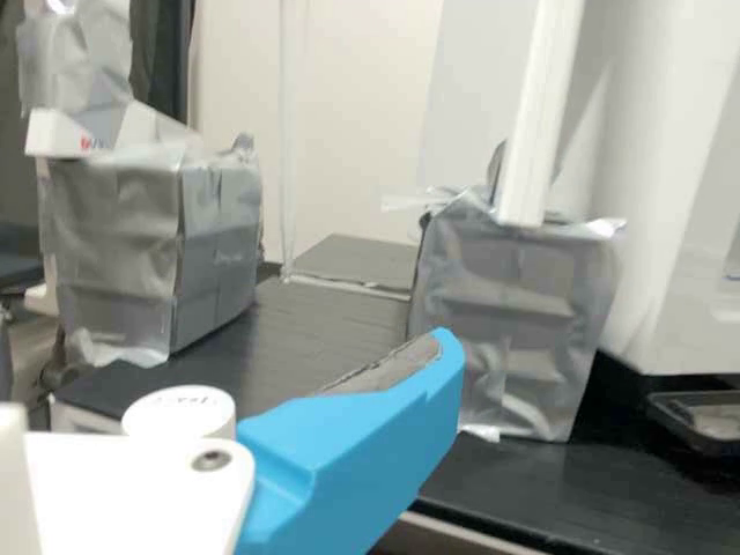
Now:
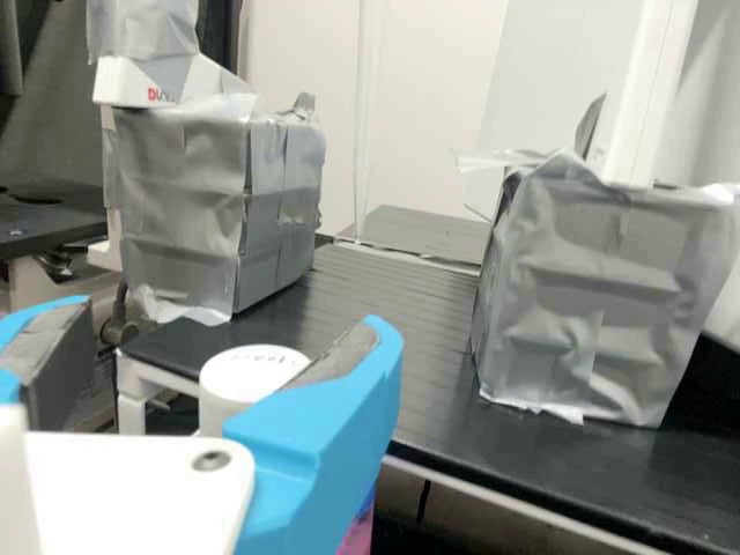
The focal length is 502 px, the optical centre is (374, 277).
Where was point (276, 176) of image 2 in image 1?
[211, 218]
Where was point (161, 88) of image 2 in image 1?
[94, 137]
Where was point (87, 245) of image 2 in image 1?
[24, 291]
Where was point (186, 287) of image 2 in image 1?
[123, 329]
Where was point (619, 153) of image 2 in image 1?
[511, 196]
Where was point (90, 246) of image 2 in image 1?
[28, 292]
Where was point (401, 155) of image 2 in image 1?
[352, 184]
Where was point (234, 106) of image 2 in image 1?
[165, 154]
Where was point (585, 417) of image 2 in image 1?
[502, 436]
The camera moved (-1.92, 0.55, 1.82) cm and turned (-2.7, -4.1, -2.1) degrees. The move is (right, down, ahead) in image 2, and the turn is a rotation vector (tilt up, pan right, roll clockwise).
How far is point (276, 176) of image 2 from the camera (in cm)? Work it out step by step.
Same point in image 1: (211, 218)
Lens distortion: small
Corrected for the turn = (211, 218) rotated by (2.7, 4.1, 2.1) degrees = (252, 190)
Parallax in x = 252 − 276 = -24 px
Pixels from centre = 252 − 374 = -122 px
Depth = (focal length × move right − pixels from centre × move ahead) ÷ parallax = (502 × (-1.92) − (-122) × 1.82) ÷ (-24) = (-963.84 − (-222.04)) ÷ (-24) = -741.8 ÷ (-24) = 30.9 cm
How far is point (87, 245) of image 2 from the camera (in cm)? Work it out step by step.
Same point in image 1: (24, 291)
Lens distortion: small
Corrected for the turn = (24, 291) rotated by (2.7, 4.1, 2.1) degrees = (75, 256)
Parallax in x = 75 − 87 = -12 px
Pixels from centre = 75 − 374 = -299 px
Depth = (focal length × move right − pixels from centre × move ahead) ÷ parallax = (502 × (-1.92) − (-299) × 1.82) ÷ (-12) = (-963.84 − (-544.18)) ÷ (-12) = -419.66 ÷ (-12) = 35.0 cm
